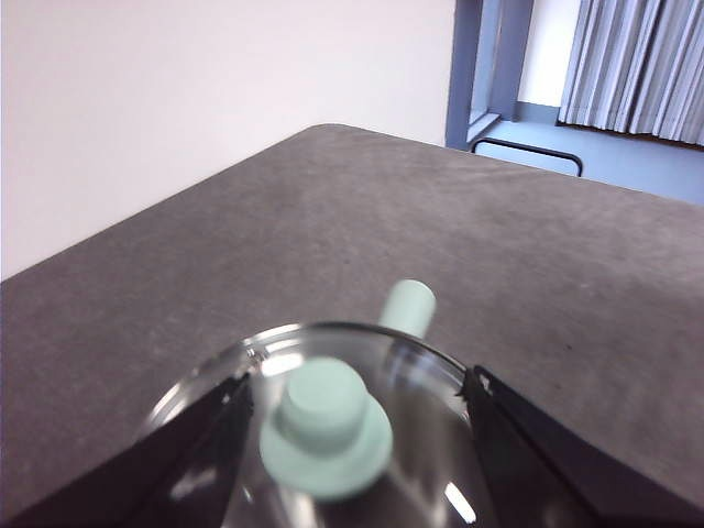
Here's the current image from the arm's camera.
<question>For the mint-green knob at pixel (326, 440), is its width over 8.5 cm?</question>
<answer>No</answer>
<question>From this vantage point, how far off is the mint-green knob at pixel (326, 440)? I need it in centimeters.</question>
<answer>17.4 cm</answer>
